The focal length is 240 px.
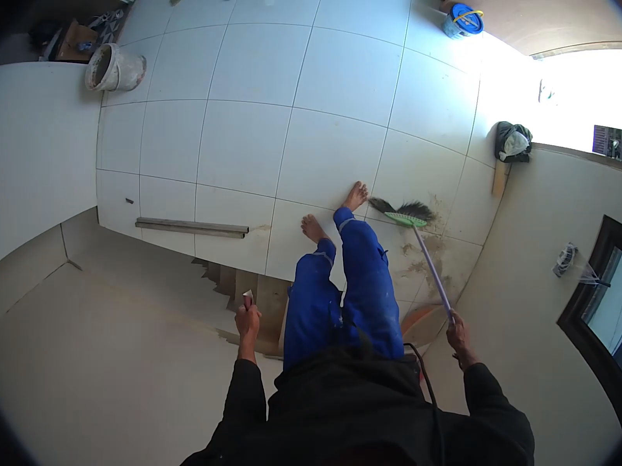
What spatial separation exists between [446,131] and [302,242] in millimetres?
1052

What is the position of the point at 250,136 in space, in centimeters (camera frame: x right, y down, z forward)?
(-33.3, -52.7, 121.2)

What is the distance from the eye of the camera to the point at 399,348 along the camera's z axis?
1.605ft

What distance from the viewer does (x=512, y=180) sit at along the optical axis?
3.582 ft

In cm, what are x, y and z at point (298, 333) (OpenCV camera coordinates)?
(-3.3, 25.0, 56.1)

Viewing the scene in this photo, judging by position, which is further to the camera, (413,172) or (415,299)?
(415,299)

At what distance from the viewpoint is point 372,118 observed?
1.103 metres

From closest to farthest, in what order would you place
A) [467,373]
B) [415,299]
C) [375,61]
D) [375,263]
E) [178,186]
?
[467,373], [375,263], [375,61], [178,186], [415,299]

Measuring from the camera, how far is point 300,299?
0.696 meters

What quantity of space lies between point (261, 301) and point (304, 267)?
1.116 meters

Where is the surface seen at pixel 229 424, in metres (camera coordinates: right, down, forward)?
(-0.145, 0.331, 0.297)

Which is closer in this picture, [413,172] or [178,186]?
[413,172]

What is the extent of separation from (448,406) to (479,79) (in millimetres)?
2358

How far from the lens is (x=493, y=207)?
1.226 metres

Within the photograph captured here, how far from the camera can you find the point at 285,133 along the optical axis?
1187mm

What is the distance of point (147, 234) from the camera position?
58.74 inches

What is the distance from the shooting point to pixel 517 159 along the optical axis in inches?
39.05

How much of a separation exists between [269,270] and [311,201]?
539 mm

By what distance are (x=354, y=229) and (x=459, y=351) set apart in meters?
0.562

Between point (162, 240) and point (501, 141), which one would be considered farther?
point (162, 240)

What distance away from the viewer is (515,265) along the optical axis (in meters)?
0.928

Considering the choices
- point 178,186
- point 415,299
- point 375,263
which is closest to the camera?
point 375,263

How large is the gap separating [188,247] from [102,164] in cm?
113.4
